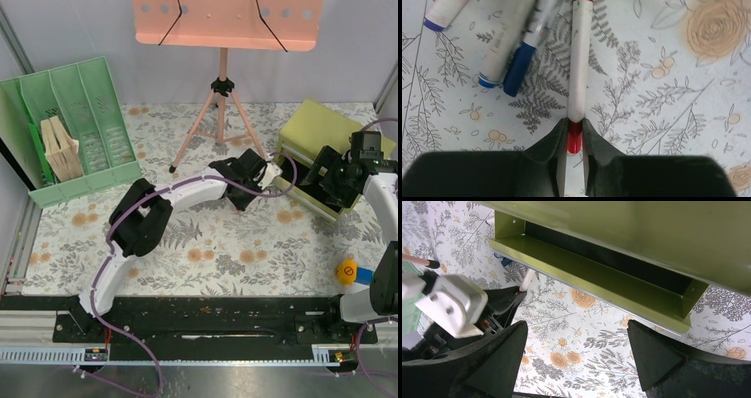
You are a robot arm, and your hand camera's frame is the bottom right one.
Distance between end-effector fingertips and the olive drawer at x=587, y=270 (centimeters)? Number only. 8.2
